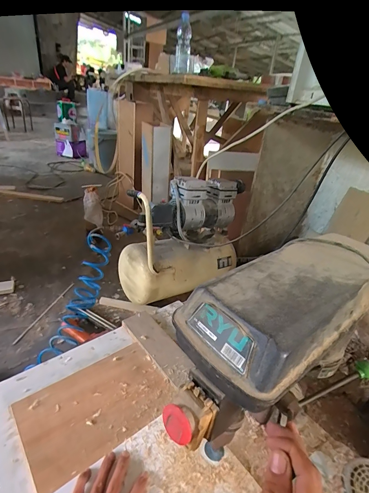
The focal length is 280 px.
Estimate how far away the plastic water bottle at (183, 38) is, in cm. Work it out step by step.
Opposite edges: (185, 11), (181, 73)
True size ≈ 27.1 cm
Size in the image = √((185 − 181)² + (73 − 11)²) = 62 px
Distance = focal length × true size / size in the image = 280 × 27.1 / 62 = 122.4 cm
